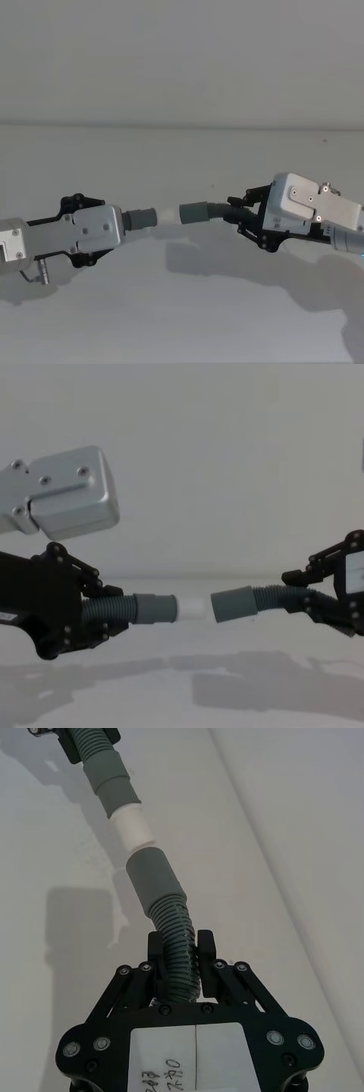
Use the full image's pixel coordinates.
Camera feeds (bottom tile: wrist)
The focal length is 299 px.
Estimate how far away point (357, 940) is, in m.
0.35
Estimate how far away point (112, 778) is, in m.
0.17
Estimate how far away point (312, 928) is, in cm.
35.7
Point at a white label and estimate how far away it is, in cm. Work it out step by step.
Pixel: (194, 1062)
Endpoints: (130, 1057), (250, 1057)
Size in pixels = 250 − 130 = 120 px
Real size ≈ 4.0 cm
Distance = focal length × real size ÷ size in pixels = 299 × 4.0 ÷ 120 = 10.0 cm
